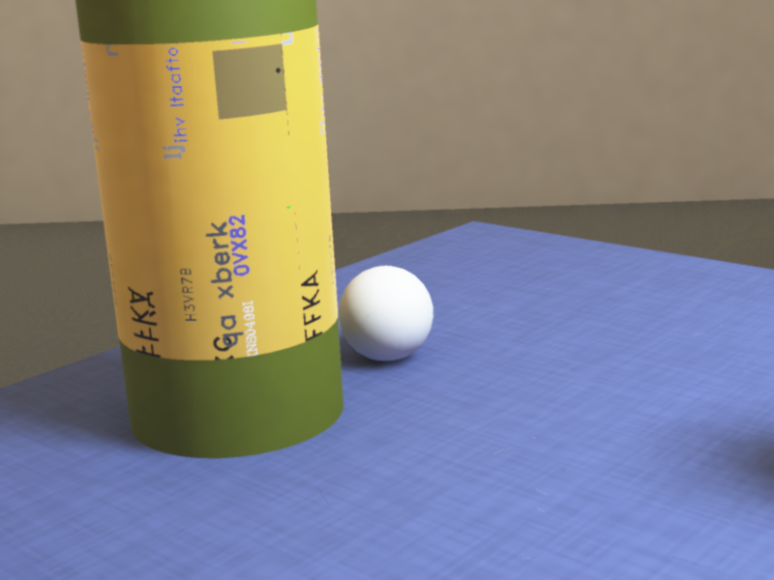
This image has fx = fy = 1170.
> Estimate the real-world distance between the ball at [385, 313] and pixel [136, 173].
5.4 in
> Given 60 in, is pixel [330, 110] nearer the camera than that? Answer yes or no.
no
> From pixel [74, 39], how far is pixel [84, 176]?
17.4 in
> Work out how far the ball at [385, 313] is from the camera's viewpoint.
20.0 in
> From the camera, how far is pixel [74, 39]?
146.1 in
